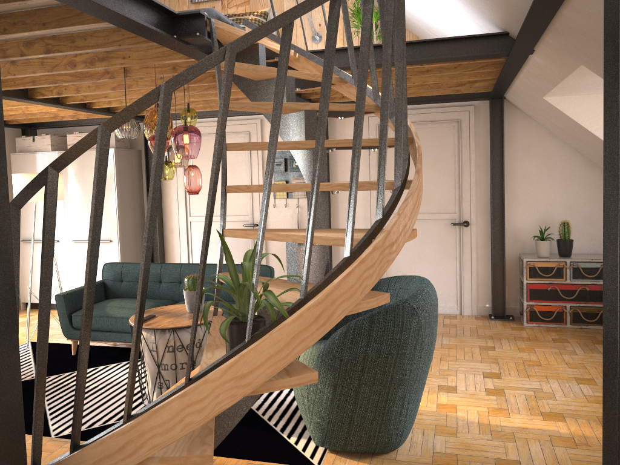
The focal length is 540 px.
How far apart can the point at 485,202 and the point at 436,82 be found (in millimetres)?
1788

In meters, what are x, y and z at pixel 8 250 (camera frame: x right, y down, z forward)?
(-0.99, 0.13, 1.76)

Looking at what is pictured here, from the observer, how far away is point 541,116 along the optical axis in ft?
17.1

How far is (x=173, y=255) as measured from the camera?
6.91 m

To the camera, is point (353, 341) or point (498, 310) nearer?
point (353, 341)

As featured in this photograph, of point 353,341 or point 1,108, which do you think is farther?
point 353,341

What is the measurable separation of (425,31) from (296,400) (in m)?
3.81

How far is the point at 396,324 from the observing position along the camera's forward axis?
9.38ft

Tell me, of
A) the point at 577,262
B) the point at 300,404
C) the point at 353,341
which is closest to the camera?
the point at 353,341

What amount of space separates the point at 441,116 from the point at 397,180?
371 centimetres

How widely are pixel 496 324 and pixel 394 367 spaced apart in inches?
121

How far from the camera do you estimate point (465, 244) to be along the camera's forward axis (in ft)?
19.4

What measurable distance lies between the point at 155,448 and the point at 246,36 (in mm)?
1441

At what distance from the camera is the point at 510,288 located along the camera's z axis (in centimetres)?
585

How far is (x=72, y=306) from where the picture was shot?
5.02 meters

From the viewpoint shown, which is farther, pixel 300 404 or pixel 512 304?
pixel 512 304

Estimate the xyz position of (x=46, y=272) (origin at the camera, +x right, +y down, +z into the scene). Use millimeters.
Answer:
(-951, 225, 1935)

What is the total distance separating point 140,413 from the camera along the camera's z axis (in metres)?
1.87

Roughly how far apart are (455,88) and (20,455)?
477 cm

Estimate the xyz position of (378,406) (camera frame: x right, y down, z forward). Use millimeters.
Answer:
(375, 1074, 2928)

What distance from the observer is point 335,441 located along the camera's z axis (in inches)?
120

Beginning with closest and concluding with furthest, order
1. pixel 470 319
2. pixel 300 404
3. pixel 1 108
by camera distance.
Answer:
pixel 1 108 → pixel 300 404 → pixel 470 319

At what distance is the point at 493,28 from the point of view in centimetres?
363
